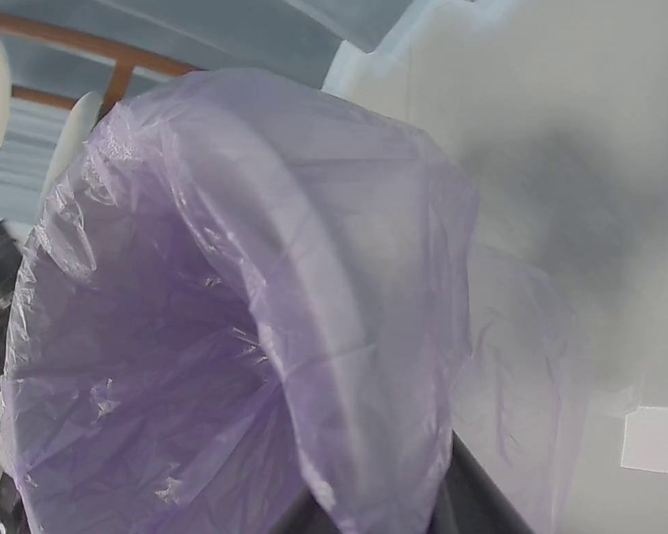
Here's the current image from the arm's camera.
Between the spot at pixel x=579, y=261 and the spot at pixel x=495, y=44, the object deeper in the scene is the spot at pixel x=495, y=44.
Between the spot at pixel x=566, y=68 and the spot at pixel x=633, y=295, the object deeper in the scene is the spot at pixel x=566, y=68.
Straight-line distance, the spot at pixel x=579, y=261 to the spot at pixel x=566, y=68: 22.9cm.
